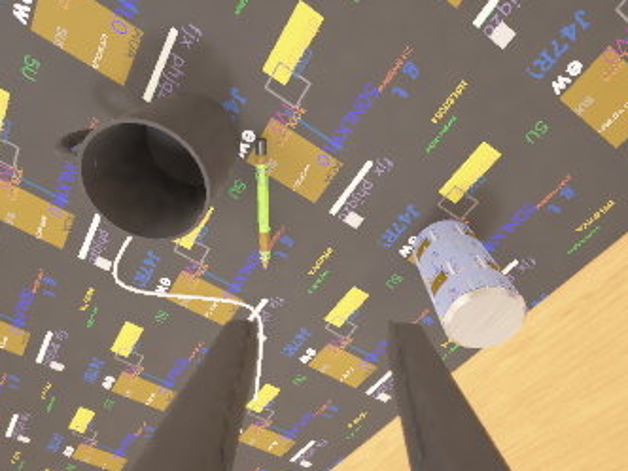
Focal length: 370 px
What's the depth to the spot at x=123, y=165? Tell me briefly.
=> Close to 30.7 centimeters.
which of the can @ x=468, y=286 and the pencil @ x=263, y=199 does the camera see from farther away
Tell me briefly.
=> The pencil, it's more distant.
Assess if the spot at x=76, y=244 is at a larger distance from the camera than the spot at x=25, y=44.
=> yes
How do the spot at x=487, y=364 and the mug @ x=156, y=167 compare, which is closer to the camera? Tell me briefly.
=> The mug @ x=156, y=167 is closer.
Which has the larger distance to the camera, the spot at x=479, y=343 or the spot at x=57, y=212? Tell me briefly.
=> The spot at x=57, y=212 is the more distant one.
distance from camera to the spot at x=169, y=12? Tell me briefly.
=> That's 30.1 centimeters.
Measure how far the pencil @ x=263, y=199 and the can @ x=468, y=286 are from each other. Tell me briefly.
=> roughly 20.4 centimeters
